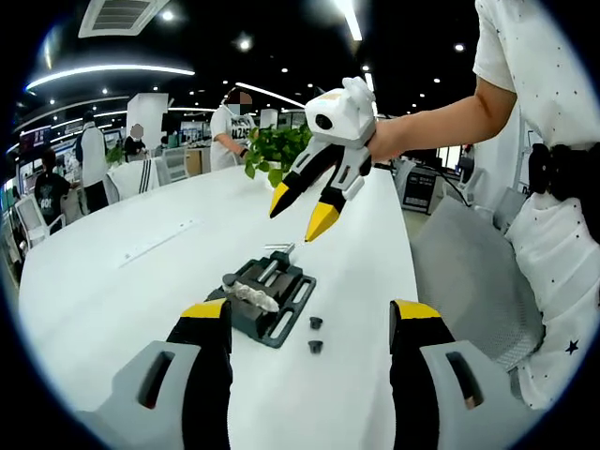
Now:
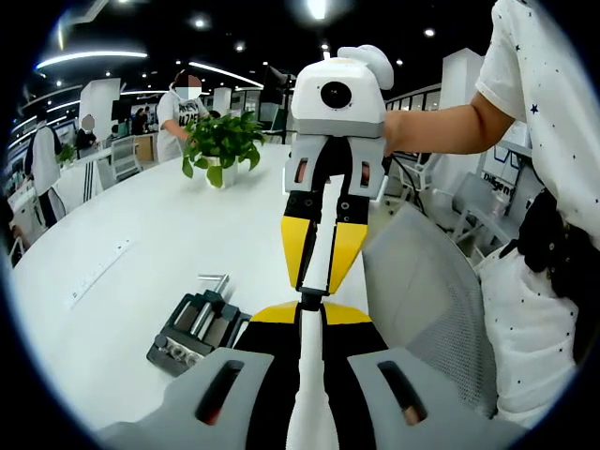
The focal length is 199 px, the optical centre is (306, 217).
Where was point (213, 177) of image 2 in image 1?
[273, 179]
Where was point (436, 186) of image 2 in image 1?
[478, 203]
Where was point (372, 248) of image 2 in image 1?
[418, 240]
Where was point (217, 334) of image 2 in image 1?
[283, 284]
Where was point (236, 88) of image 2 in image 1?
[282, 110]
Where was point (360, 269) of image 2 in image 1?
[408, 254]
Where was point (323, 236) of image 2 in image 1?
[375, 229]
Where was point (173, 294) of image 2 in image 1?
[238, 260]
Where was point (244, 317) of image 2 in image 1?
[306, 278]
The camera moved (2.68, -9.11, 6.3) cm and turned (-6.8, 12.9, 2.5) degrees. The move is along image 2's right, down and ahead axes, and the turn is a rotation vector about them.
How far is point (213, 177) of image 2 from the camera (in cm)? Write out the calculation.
Match in image 1: (273, 179)
Lens distortion: too large to triangulate
Depth ≈ 67.1 cm
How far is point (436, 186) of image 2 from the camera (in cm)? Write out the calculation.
Match in image 1: (478, 203)
Lens distortion: too large to triangulate
Depth ≈ 216.2 cm
